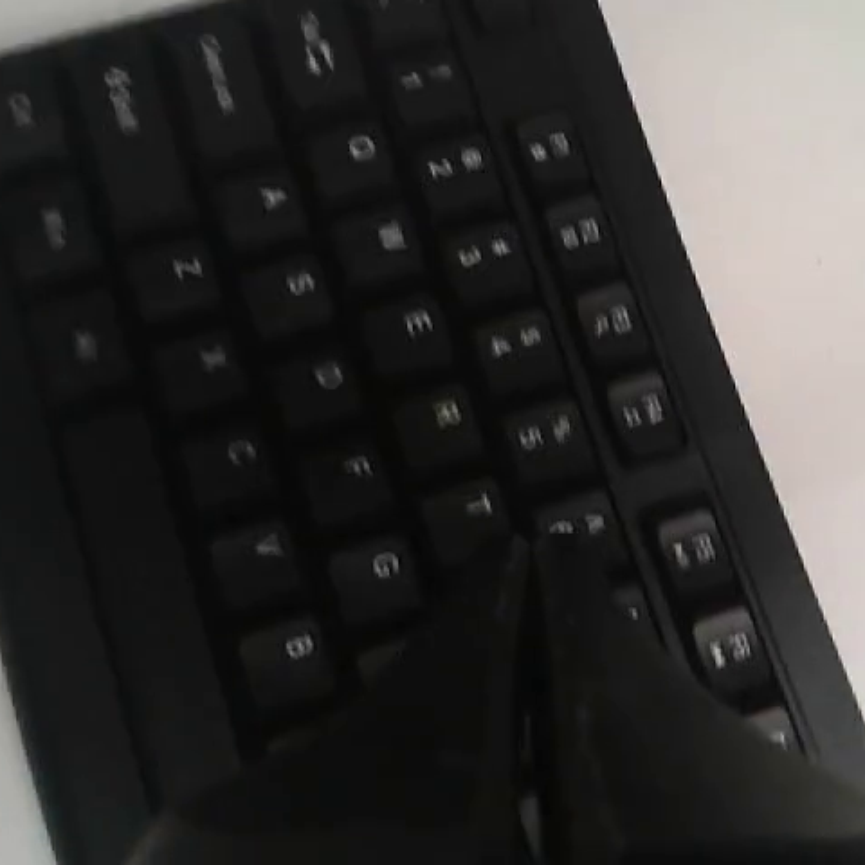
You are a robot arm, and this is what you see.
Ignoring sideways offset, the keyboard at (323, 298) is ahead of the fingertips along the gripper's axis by 2.4 inches.
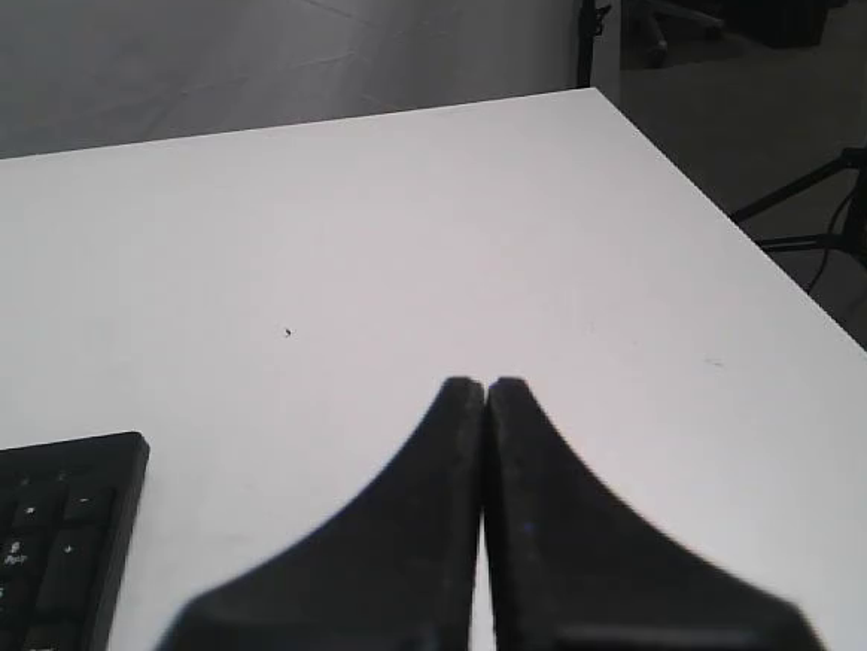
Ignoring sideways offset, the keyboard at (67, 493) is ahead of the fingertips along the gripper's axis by 6.1 inches.
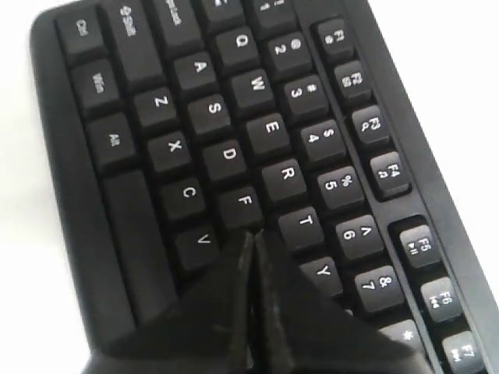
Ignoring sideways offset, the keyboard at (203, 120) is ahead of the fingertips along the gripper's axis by 1.7 inches.
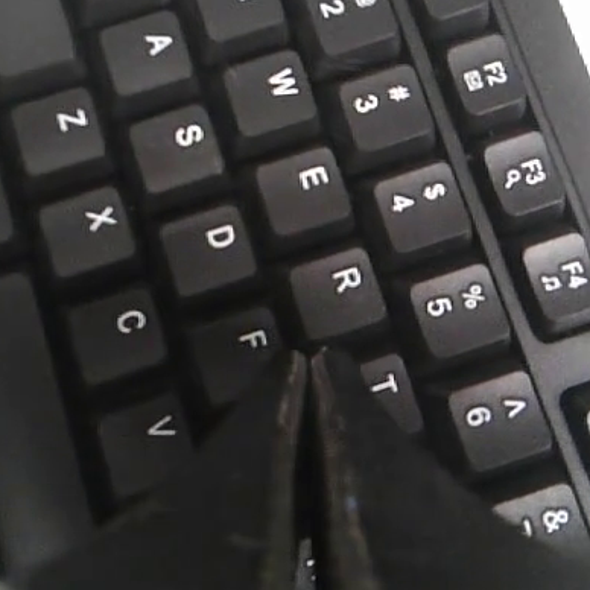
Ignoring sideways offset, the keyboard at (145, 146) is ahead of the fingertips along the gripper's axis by 1.1 inches.
